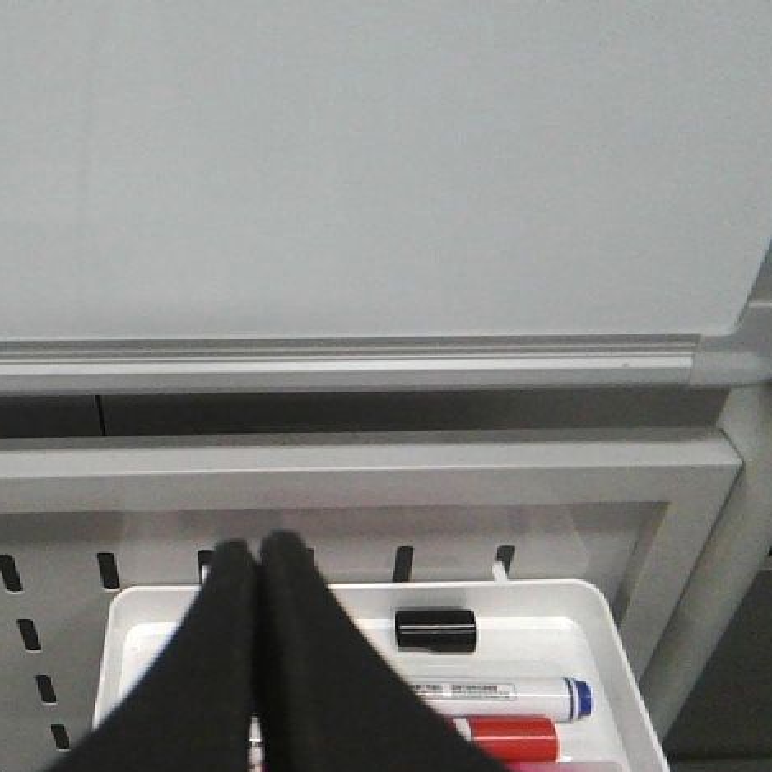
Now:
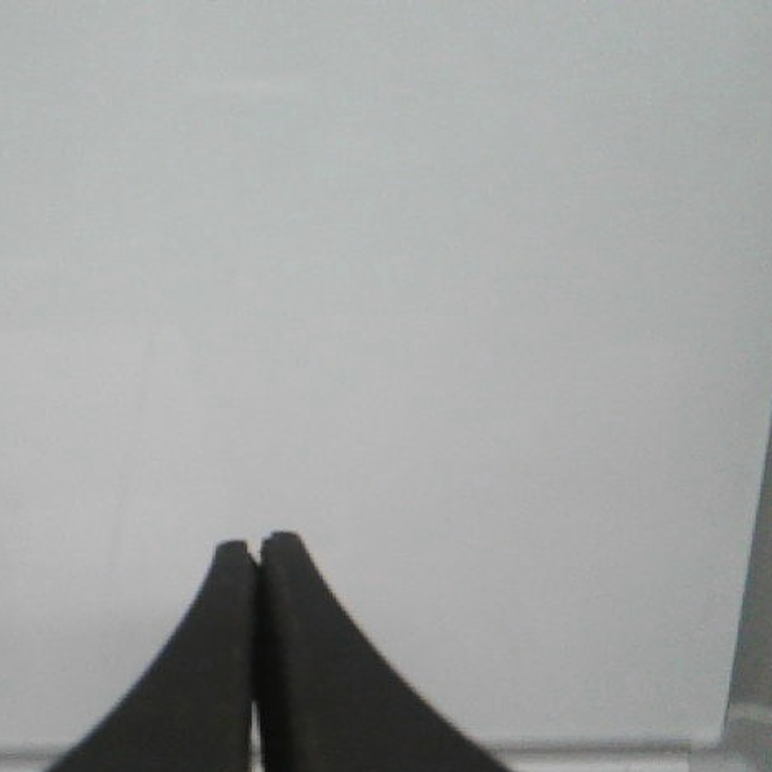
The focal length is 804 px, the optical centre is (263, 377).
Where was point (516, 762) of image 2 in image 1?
[511, 356]
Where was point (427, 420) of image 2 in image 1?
out of view
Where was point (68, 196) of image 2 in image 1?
out of view
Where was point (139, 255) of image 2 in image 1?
out of view
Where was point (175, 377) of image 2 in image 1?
out of view
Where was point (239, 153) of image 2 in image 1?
out of view
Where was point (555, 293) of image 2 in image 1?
out of view
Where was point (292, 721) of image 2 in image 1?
on the gripper
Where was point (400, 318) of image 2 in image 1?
out of view
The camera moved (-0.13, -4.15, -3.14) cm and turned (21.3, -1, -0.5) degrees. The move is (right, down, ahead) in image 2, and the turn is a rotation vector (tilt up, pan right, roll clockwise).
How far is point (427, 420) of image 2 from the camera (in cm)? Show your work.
Same point in image 1: out of view, so can't triangulate
Depth by eye ≈ 24.4 cm
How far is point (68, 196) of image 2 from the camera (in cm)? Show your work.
Same point in image 1: out of view, so can't triangulate
Depth by eye ≈ 22.4 cm
